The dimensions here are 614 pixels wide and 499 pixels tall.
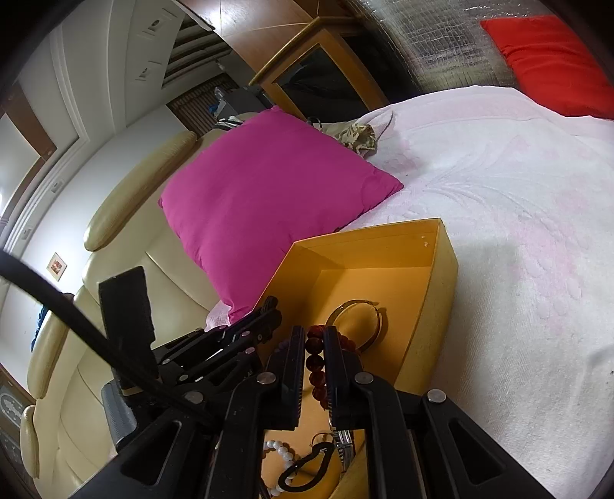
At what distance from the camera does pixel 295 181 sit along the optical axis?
1.205 ft

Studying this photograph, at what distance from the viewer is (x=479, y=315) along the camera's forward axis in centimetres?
15.5

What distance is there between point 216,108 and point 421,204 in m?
4.670

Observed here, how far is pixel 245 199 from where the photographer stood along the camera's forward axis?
0.362m

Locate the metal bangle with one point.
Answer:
(359, 321)

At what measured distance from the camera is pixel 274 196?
14.26 inches

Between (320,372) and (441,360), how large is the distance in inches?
4.15

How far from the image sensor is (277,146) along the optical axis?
0.386 meters

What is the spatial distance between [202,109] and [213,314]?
183.35 inches

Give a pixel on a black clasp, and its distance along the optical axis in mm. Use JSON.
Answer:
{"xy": [307, 470], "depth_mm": 150}

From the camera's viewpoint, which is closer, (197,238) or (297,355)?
(297,355)

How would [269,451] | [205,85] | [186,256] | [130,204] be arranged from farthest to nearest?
[205,85] → [130,204] → [186,256] → [269,451]

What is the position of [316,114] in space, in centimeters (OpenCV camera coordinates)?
(2.3, -62.0, 78.6)

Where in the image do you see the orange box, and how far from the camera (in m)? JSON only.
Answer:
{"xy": [447, 269], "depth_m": 0.165}

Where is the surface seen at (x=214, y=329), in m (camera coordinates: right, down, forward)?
(-0.089, 0.054, 0.201)

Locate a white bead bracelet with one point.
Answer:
(282, 459)

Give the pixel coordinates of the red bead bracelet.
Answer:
[316,363]

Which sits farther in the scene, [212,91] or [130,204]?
[212,91]

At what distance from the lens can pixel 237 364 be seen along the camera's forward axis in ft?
0.474

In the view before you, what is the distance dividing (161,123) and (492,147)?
15.218 ft

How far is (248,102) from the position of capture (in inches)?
128.26

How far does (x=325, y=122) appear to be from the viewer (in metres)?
0.800
